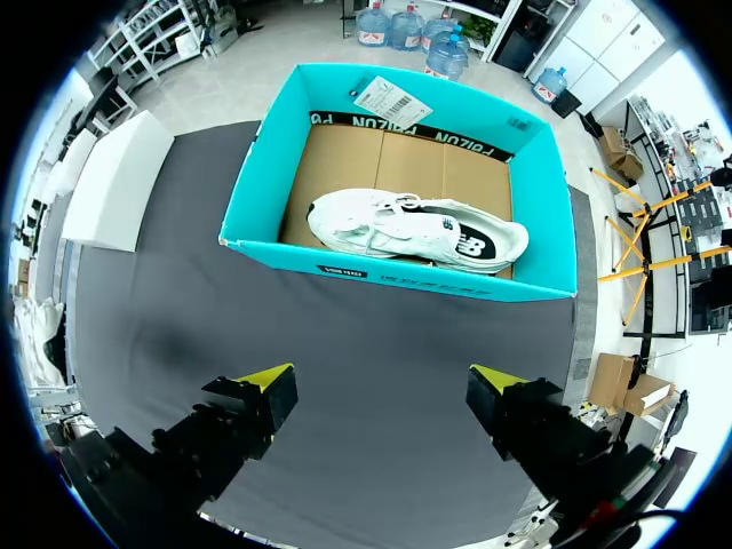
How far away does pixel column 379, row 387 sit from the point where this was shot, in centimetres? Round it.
34 centimetres

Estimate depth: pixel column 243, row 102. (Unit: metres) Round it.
0.38 metres

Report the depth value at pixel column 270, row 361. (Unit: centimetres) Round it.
33 centimetres

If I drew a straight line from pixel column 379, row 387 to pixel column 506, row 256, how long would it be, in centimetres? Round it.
26 centimetres

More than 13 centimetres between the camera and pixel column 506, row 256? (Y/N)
Y

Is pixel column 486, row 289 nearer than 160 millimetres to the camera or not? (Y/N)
N

